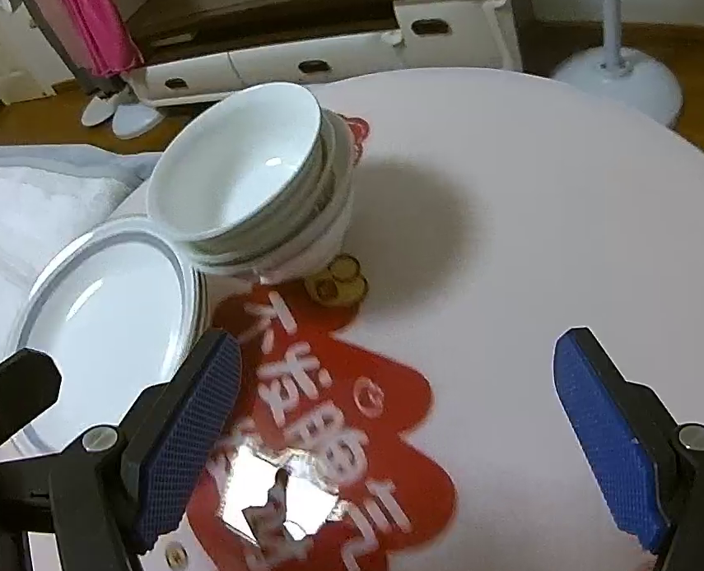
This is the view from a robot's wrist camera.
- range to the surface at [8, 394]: 14.0 cm
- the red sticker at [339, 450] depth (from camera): 26.1 cm
